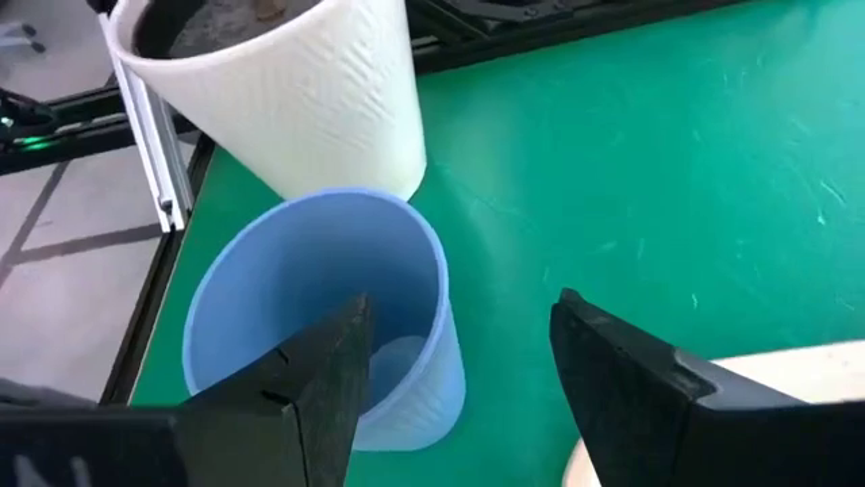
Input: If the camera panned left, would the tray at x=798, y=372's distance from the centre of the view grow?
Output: yes
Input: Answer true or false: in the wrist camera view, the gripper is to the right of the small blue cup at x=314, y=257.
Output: true
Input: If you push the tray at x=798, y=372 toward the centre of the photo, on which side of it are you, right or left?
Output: right
